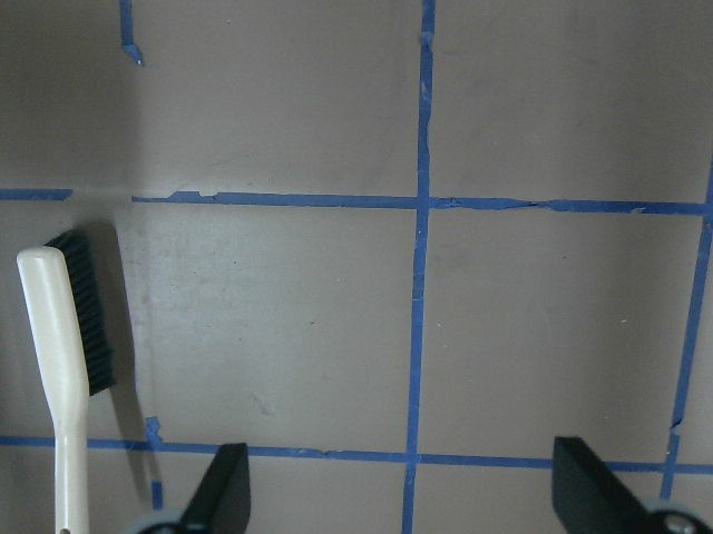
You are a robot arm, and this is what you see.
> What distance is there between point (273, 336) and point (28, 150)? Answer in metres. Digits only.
0.262
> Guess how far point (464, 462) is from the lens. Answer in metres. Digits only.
0.482
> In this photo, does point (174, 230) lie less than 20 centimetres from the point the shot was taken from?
no
